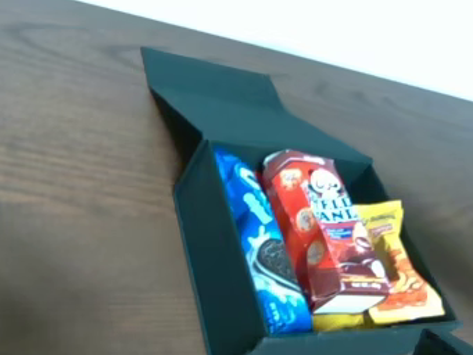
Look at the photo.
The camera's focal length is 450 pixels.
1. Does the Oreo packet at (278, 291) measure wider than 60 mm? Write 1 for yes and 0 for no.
0
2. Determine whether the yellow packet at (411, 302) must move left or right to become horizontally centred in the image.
Left
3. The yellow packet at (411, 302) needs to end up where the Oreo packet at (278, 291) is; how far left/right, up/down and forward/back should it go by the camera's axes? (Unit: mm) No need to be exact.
121 mm left / 24 mm up / 62 mm back
